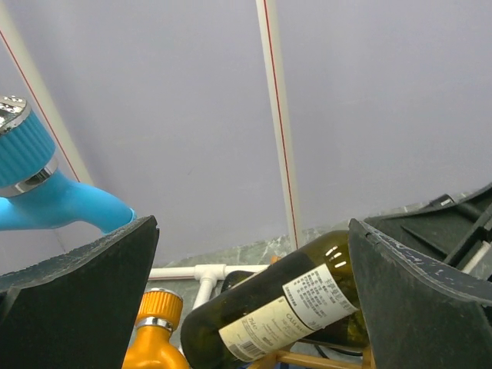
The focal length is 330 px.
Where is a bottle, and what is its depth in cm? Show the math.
Position in the image: (298, 296)
Endpoints: (256, 275), (291, 342)
Span in the image = sqrt((291 - 256)^2 + (342 - 275)^2) = 76 px
Actual span ≈ 7.1 cm
Depth = focal length * actual span / span in the image = 330 * 7.1 / 76 = 30.8 cm
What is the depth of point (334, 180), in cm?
77.7
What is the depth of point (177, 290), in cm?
70.8
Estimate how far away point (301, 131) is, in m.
0.705
